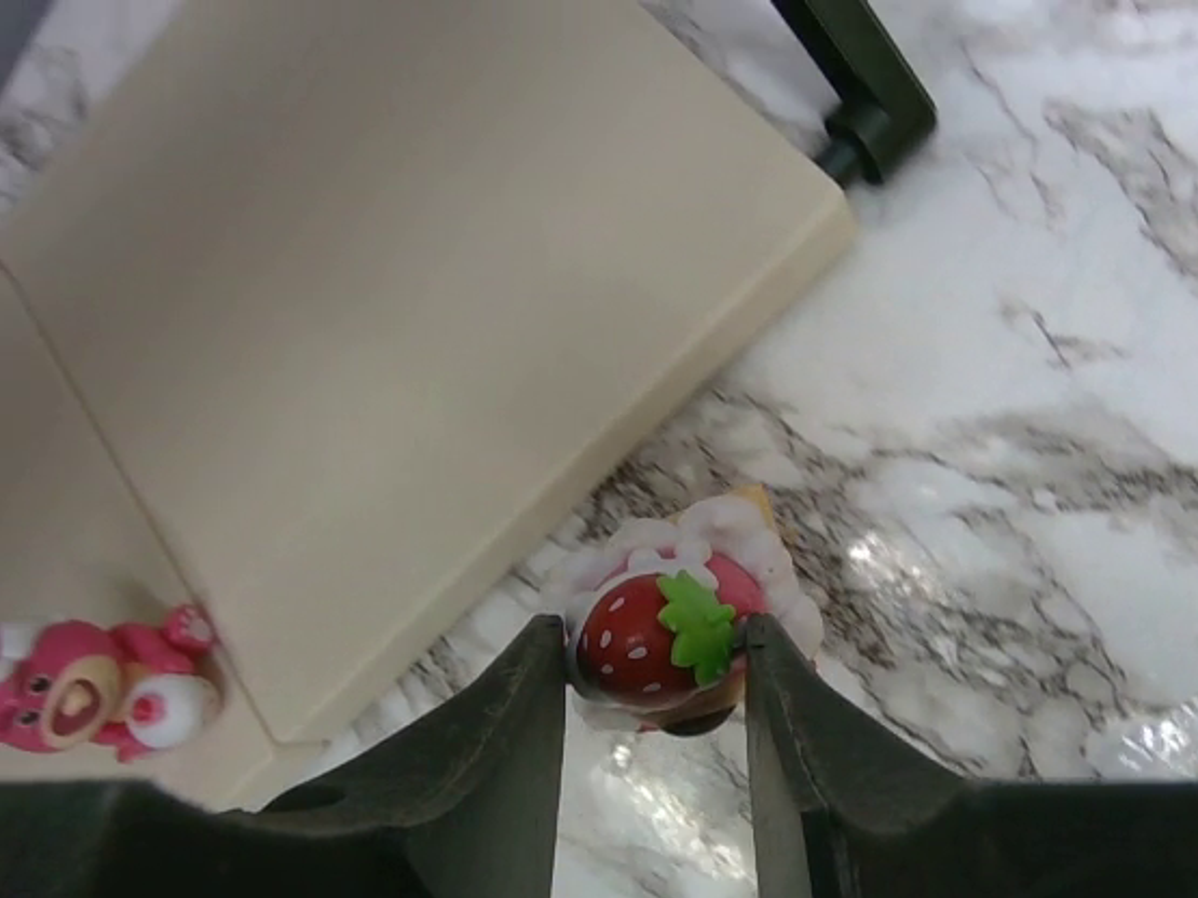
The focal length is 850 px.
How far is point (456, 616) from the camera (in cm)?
26.3
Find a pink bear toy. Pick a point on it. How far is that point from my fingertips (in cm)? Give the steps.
Where the fingertips would meet: at (657, 635), depth: about 14.9 cm
Pink bear toy: at (121, 685), depth: about 23.8 cm
Ahead = object depth - fingertip depth = 23.8 - 14.9 = 8.9 cm
Right of the fingertips: about -15.6 cm
Down from the fingertips: about 2.7 cm
Total distance = sqrt(ahead^2 + right^2 + down^2) = sqrt(8.9^2 + (-15.6)^2 + 2.7^2) = 18.2 cm
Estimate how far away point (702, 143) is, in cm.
23.3
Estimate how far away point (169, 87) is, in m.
0.30
